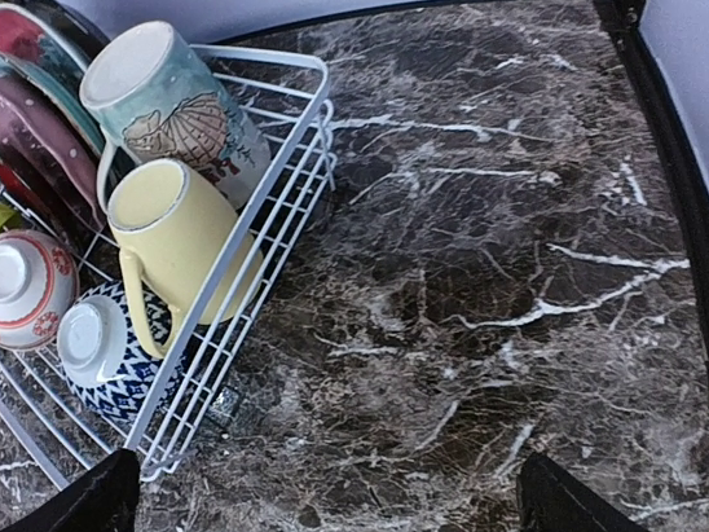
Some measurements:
Q: If an object sitting exactly at the photo's centre swapped places with the yellow mug near (x=172, y=220), which way would the yellow mug near (x=172, y=220) move, left or right?
A: right
Q: If this photo were rotated 360 degrees, which side would the dark plate near (x=69, y=22) be on, right or left?
A: left
Q: To blur out the pale mug near (x=154, y=97) for privacy, which half of the image can stay sharp, left or right?
A: right
